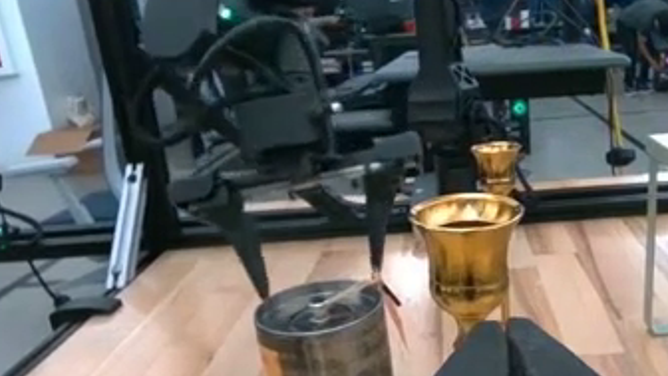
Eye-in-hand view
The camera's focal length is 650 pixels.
Give me the range from the camera to the spot at pixel x=319, y=335.

Around 34.2cm.

Does the spot at pixel x=132, y=243 sit beyond the 40cm mark from the camera?

Yes.

Could you estimate how far the spot at pixel x=225, y=76 is from the camera?

Around 45.4cm.

Need the farther of the spot at pixel x=126, y=305 and the spot at pixel x=295, y=142 from the camera.

The spot at pixel x=126, y=305.

Estimate the camera's range to the spot at pixel x=527, y=4.

Around 144.4cm.

From the camera, how far is the spot at pixel x=509, y=68?

Around 110.0cm.

